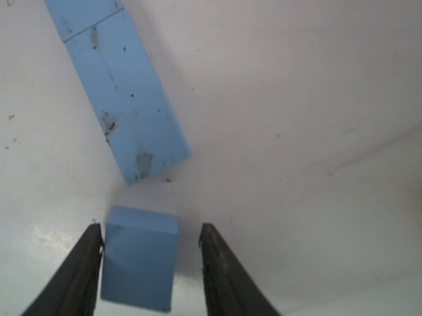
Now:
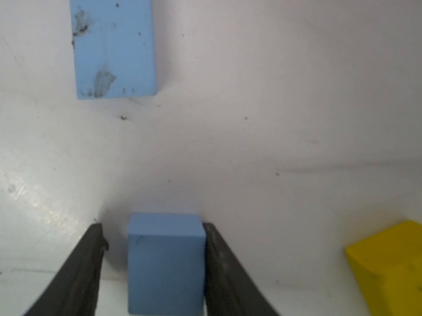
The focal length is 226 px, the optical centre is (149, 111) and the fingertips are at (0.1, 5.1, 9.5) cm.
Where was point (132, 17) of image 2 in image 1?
[148, 100]
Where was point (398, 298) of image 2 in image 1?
out of view
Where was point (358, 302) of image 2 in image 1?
out of view
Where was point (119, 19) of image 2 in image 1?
[138, 106]
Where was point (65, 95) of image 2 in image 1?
[113, 182]
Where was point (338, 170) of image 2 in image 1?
[389, 146]
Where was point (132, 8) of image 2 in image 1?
[146, 93]
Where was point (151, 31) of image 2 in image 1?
[168, 104]
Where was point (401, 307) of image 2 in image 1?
out of view
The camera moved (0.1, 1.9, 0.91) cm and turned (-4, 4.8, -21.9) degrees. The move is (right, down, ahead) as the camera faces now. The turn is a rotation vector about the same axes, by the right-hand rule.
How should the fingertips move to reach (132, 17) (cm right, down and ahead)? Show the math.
Same point in image 1: (148, 100)
Lens distortion: small, but non-square pixels can throw off triangulation
Estimated depth: about 7.9 cm
Right of the camera: about -0.6 cm
Down from the camera: about -3.1 cm
Offset = (right, down, depth) - fingertips = (-0.6, -3.1, 7.9) - (0.1, 5.1, 9.5) = (-0.7, -8.2, -1.6) cm
Between the fingers? no
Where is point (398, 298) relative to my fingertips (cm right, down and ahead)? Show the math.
Same point in image 1: out of view, so can't triangulate
Estimated depth: about 8.5 cm
Right of the camera: about 9.4 cm
Down from the camera: about 6.6 cm
Offset = (right, down, depth) - fingertips = (9.4, 6.6, 8.5) - (0.1, 5.1, 9.5) = (9.3, 1.5, -1.0) cm
Between the fingers? no
